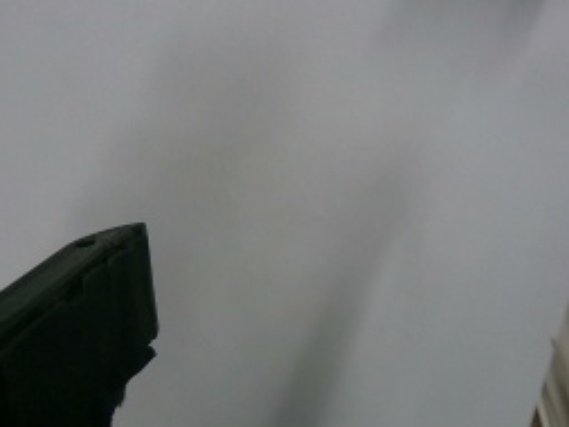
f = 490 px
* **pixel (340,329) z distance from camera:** 21.9cm
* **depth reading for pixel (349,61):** 24.3cm
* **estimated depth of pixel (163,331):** 22.3cm
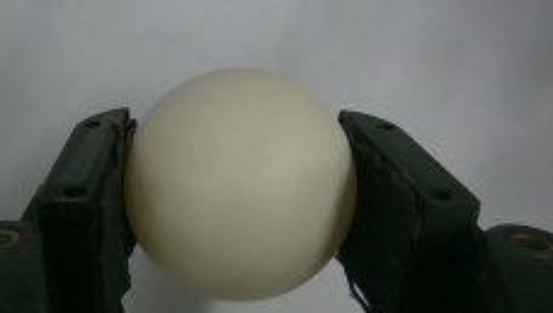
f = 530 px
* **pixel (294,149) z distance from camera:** 7.3cm
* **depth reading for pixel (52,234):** 6.2cm
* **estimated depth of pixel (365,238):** 8.0cm
